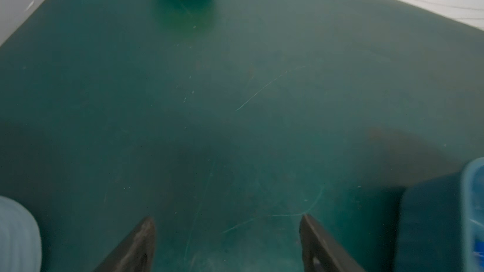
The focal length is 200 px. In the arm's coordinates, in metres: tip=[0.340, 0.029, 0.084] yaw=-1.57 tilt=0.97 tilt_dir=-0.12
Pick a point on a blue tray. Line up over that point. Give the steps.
Blue tray: at (460, 204)
Going straight down, the gripper lands at: (211, 230)
Gap right in the image ≈ 0.168 m
Gap up in the image ≈ 0.014 m
Image right, in the arm's axes = (cos(yaw), sin(yaw)) = (cos(-1.57), sin(-1.57)) = (0.001, -1.000)
Image up, in the arm's axes = (-sin(yaw), cos(yaw)) = (1.000, 0.001)
Move = gap right × image right + gap up × image up = 0.168 × (0.001, -1.000) + 0.014 × (1.000, 0.001) = (0.014, -0.168) m
New position = tip + move = (0.340, 0.029) + (0.014, -0.168) = (0.354, -0.139) m
Distance to move = √(0.014² + (-0.168)²) = 0.169 m
Lined up already (within 0.02 m)? 0.169 ≥ 0.02, so no
